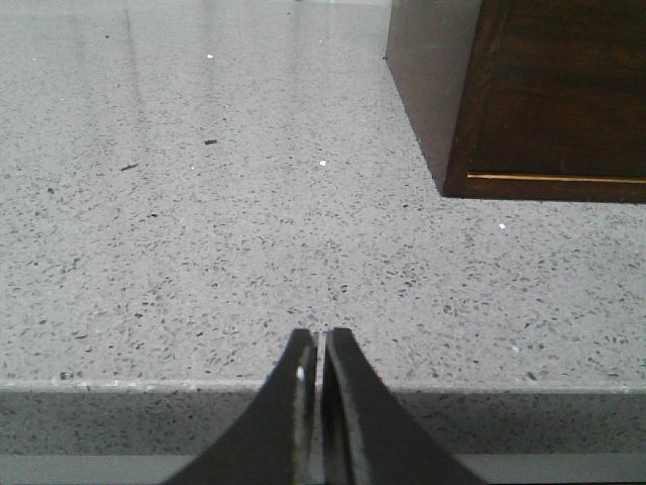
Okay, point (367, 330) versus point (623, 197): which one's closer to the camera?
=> point (367, 330)
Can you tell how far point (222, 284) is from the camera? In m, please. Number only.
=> 0.20
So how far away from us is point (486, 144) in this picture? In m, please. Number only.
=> 0.25
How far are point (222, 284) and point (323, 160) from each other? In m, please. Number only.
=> 0.12
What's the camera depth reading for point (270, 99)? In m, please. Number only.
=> 0.38
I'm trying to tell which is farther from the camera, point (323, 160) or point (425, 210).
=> point (323, 160)
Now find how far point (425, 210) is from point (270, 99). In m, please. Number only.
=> 0.18
